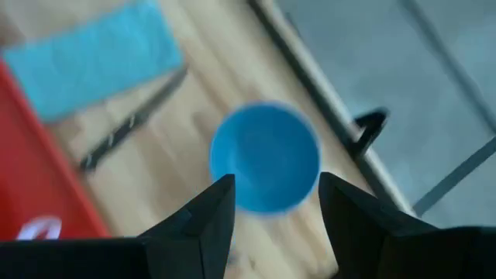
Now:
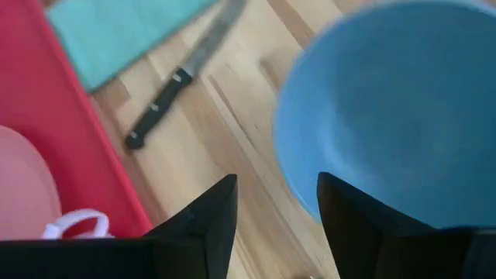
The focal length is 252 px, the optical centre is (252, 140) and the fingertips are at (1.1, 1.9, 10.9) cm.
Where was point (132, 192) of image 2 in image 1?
[89, 206]
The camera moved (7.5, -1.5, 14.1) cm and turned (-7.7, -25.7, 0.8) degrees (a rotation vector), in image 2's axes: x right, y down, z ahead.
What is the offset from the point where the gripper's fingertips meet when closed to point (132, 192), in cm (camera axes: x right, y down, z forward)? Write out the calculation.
Match in image 1: (89, 206)
Lens distortion: small
Corrected for the turn = (89, 206) rotated by (7.7, 25.7, -0.8) degrees = (223, 164)
Disparity in x = 223 - 132 = 91 px
Pixels from centre = 223 - 252 = -29 px
Depth = (focal length · move right - pixels from centre · move ahead) / disparity = (252 · 7.5 - (-29) · 14.1) / 91 = (1890 - (-408.9)) / 91 = 2298.9 / 91 = 25.3 cm
Right of the camera ≈ -12.2 cm
Down from the camera ≈ 5.3 cm
Offset = (right, down, depth) - fingertips = (-12.2, 5.3, 25.3) - (1.1, 1.9, 10.9) = (-13.3, 3.4, 14.4) cm
Is that point where the fingertips would close? no
